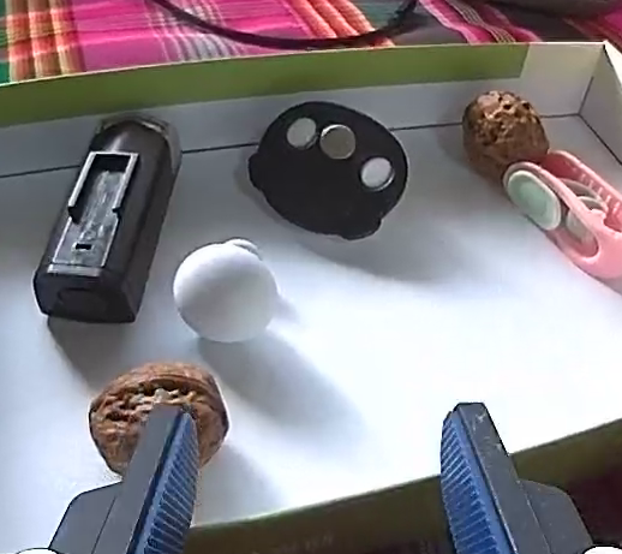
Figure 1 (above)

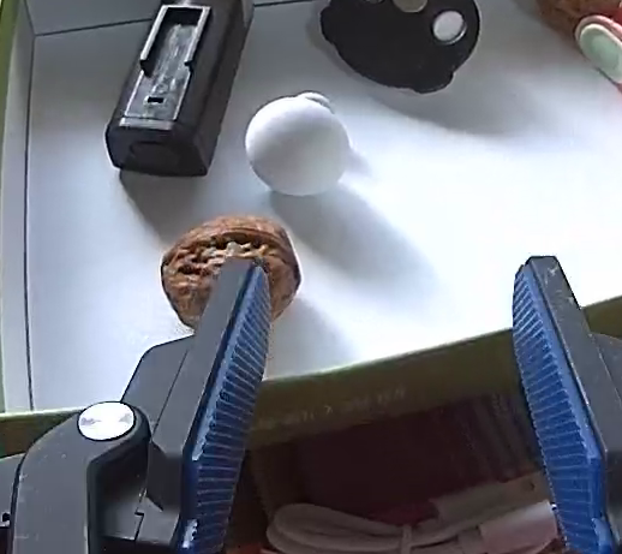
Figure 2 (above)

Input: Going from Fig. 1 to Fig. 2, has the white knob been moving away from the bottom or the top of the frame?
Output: the bottom
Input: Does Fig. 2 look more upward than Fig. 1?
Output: no
